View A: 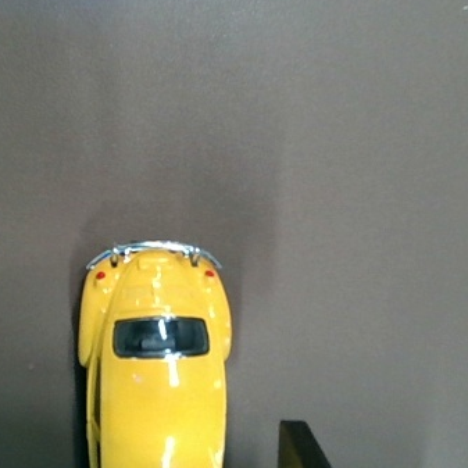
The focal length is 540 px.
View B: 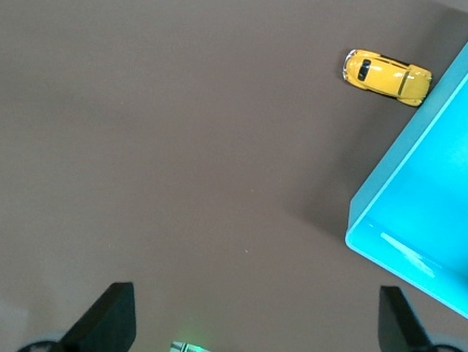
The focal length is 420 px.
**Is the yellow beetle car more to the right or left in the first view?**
left

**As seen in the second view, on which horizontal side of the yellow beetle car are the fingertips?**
left

